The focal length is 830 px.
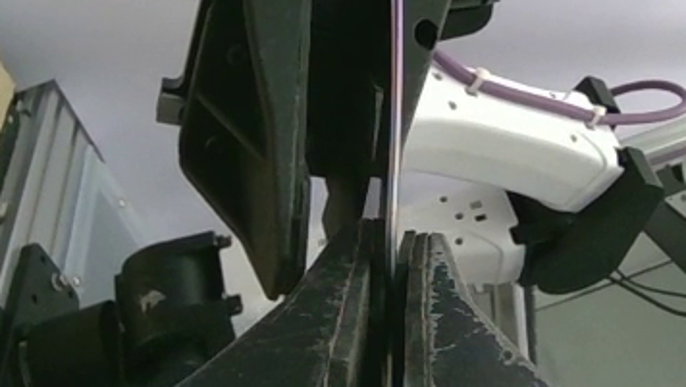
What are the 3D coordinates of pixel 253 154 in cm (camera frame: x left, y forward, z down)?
(2.4, 23.1, -1.1)

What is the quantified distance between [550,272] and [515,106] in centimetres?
13.8

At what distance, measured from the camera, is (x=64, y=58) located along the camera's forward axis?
778mm

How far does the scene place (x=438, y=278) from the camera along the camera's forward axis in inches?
4.43

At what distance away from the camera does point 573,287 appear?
22.36 inches

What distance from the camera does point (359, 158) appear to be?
0.26 meters

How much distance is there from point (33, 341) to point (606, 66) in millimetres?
588

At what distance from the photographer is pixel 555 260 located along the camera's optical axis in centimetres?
53.8

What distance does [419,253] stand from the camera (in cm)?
12.3

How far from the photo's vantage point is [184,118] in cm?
26.2

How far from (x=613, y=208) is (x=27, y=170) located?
1.494 feet

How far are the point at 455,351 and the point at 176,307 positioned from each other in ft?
1.55

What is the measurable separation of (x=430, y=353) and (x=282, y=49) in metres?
0.15

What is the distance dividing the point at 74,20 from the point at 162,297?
32.9cm

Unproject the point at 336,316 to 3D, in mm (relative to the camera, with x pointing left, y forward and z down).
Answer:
(0, 100, 14)

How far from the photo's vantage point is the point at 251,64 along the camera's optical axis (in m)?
0.23

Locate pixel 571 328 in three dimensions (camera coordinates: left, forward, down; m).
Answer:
(-0.944, 3.404, 0.551)

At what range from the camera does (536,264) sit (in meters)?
0.55
